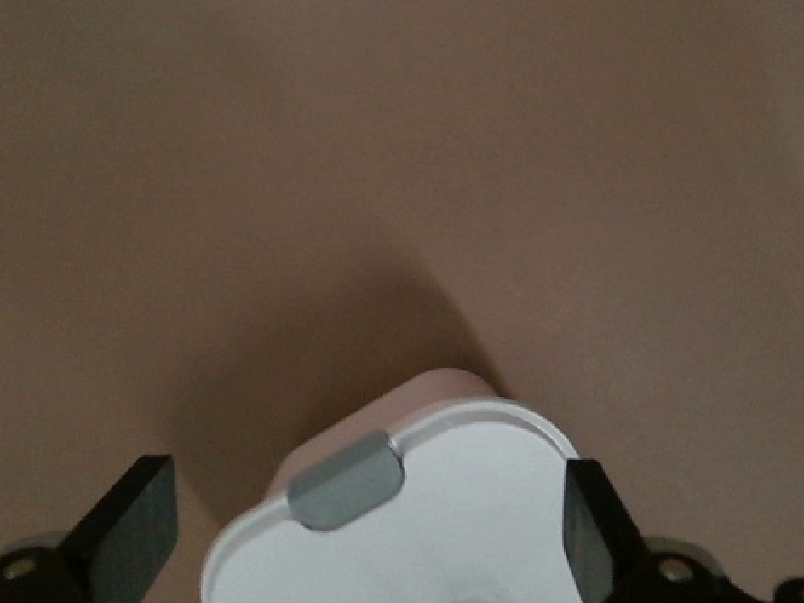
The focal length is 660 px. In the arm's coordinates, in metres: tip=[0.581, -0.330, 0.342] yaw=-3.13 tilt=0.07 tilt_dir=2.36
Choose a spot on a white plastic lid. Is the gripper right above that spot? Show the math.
White plastic lid: at (457, 561)
Going straight down, the gripper lands at: (374, 263)
Offset right in the picture ≈ 0.043 m
Offset up in the picture ≈ -0.150 m
Picture right, in the arm's axes = (cos(yaw), sin(yaw)) = (cos(-3.13), sin(-3.13)) = (-1.000, -0.012)
Picture up, in the arm's axes = (-sin(yaw), cos(yaw)) = (0.012, -1.000)
Move = offset right × picture right + offset up × picture up = 0.043 × (-1.000, -0.012) + (-0.150) × (0.012, -1.000) = (-0.045, 0.149) m
Goal = tip + move = (0.581, -0.330) + (-0.045, 0.149) = (0.536, -0.181) m
Distance to move = √((-0.045)² + 0.149²) = 0.156 m
Lined up (within 0.02 m)? 0.156 ≥ 0.02, so no
